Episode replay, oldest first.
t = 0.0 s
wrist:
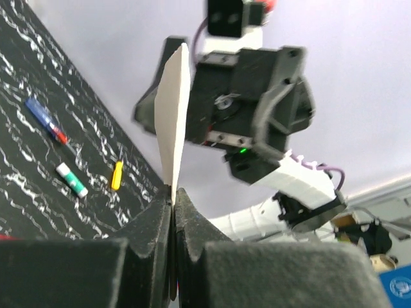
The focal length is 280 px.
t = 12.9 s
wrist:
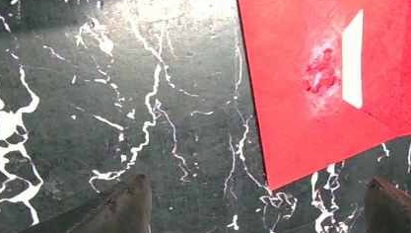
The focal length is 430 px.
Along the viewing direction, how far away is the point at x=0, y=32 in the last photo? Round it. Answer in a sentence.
I'd say 20 cm.
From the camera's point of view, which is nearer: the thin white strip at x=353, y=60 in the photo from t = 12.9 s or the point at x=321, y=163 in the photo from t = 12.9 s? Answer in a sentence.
That's the thin white strip at x=353, y=60 in the photo from t = 12.9 s.
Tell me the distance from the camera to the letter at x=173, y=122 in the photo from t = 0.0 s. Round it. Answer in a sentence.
The letter at x=173, y=122 in the photo from t = 0.0 s sits about 13 cm away.
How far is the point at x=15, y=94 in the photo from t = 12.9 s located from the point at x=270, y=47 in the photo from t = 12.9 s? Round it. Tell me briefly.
Just about 13 cm.
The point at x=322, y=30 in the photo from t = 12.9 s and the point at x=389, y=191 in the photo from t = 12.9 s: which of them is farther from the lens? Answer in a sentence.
The point at x=322, y=30 in the photo from t = 12.9 s is deeper.
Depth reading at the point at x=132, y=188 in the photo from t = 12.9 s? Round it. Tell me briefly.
Somewhere near 14 cm.
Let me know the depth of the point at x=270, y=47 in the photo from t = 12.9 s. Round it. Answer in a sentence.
I'd say 24 cm.
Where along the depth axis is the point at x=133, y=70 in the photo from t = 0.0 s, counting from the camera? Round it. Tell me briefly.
About 80 cm from the camera.
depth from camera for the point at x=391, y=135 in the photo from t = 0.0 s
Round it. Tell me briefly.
Estimated at 78 cm.
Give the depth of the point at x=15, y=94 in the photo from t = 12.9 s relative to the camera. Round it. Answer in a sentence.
It's about 22 cm away.
